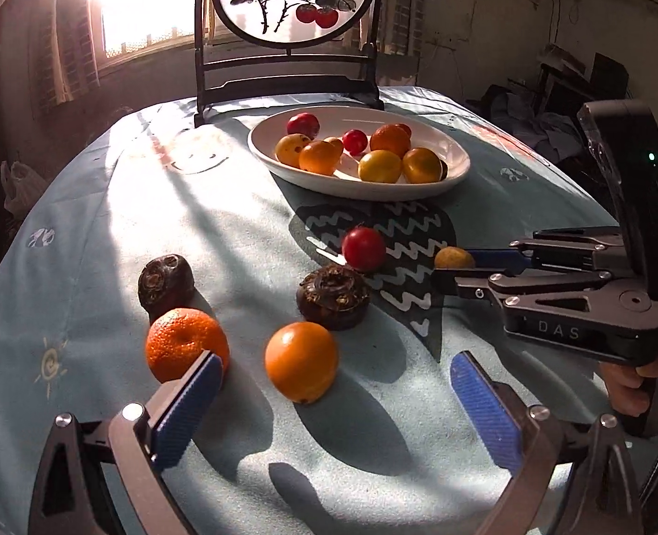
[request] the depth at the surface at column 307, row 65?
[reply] Approx. 92.7 centimeters.
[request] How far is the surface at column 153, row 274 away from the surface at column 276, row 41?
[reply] Approx. 49.8 centimeters.
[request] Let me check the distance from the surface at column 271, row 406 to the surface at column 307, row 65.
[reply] Approx. 118.6 centimeters.
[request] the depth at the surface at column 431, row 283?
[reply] Approx. 17.9 centimeters.
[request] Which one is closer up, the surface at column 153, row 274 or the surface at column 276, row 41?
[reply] The surface at column 153, row 274.
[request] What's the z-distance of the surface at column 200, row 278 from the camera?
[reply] Approx. 18.4 centimeters.
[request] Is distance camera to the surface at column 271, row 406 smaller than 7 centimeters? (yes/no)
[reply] No.
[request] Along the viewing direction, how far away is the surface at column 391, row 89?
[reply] Approx. 65.4 centimeters.
